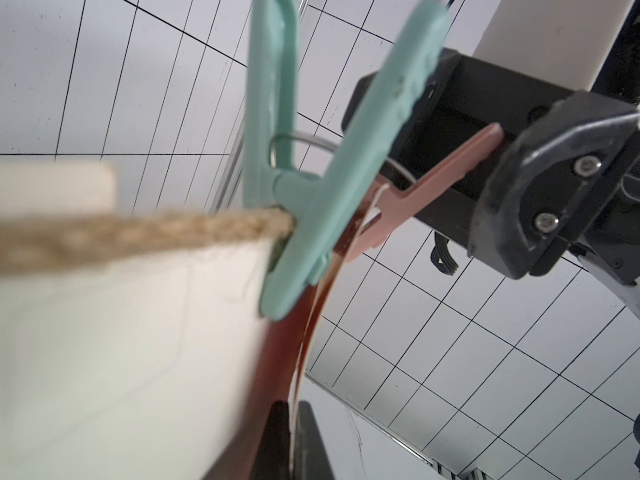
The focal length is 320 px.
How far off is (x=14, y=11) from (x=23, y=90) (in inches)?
2.25

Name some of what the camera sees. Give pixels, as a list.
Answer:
- string (106, 241)

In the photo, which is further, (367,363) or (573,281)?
(367,363)

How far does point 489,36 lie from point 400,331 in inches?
22.78

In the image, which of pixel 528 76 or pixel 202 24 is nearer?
pixel 528 76

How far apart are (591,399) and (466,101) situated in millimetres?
676

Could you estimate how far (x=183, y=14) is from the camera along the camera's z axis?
0.368 metres

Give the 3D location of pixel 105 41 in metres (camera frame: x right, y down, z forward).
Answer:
(-0.215, -0.186, 0.296)

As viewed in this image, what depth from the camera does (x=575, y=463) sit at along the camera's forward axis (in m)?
0.642

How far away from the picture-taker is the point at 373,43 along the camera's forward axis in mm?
555

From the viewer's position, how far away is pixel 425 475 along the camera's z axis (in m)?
0.615

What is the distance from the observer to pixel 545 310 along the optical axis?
590mm

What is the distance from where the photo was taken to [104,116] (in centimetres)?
33.4

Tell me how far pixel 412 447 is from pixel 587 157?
74.3 cm

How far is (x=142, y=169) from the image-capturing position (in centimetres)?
42.6

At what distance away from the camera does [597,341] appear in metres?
0.583

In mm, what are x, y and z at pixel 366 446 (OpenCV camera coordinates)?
(76, 340, 596)

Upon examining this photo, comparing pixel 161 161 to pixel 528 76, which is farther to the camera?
pixel 161 161
